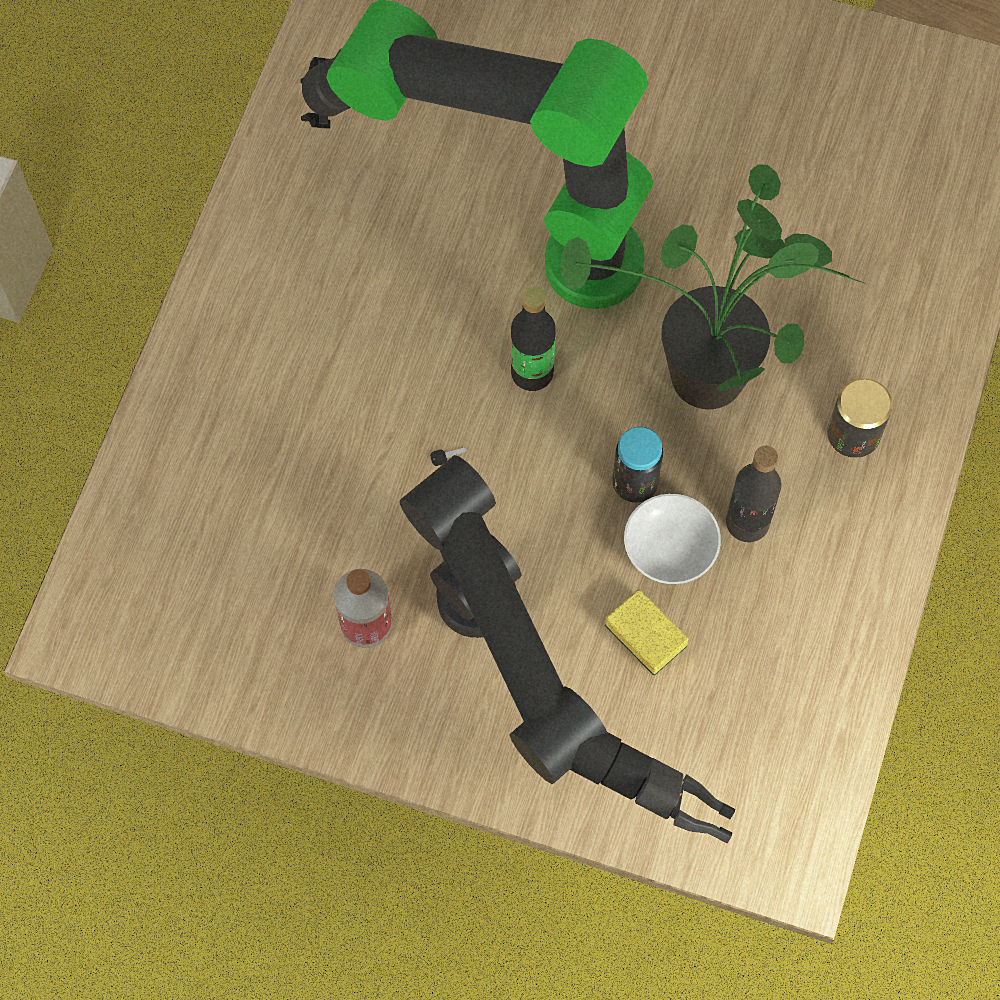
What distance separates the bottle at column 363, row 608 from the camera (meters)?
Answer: 2.83 m
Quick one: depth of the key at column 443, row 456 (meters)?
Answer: 3.05 m
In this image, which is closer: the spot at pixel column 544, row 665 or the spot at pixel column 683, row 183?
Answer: the spot at pixel column 544, row 665
